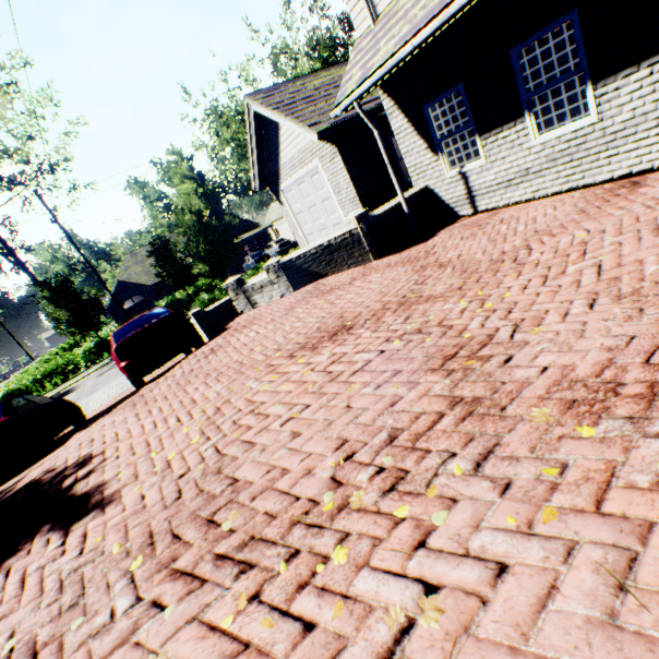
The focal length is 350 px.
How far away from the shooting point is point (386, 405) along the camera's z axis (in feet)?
9.90

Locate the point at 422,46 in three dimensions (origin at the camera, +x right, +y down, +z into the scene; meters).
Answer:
(1.56, -4.74, 5.82)

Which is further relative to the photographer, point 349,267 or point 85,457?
point 349,267

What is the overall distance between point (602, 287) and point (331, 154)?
9341 millimetres

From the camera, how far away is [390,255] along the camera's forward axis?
8.01m

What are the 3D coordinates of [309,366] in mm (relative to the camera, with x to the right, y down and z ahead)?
(-252, 458, 4355)

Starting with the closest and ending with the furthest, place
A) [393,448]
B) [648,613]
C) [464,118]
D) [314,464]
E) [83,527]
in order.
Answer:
[648,613]
[393,448]
[314,464]
[83,527]
[464,118]

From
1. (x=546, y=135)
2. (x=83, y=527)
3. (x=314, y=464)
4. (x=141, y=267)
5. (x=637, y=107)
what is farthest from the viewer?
(x=141, y=267)

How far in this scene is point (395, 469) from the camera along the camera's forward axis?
236 centimetres

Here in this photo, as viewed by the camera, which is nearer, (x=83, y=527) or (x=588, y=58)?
(x=83, y=527)

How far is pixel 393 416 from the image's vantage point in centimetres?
285

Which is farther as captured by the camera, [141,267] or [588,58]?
[141,267]

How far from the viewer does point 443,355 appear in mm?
3340

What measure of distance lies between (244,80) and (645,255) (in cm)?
3380

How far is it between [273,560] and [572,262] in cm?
423

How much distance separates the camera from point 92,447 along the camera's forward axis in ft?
17.9

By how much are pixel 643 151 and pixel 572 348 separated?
492cm

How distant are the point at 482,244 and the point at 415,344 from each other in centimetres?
317

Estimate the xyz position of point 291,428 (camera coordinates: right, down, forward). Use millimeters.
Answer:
(-356, 935, 3305)

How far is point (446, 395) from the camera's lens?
111 inches

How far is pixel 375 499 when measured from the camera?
221 cm

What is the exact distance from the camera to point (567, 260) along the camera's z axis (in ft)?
13.4

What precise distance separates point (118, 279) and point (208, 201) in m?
41.4
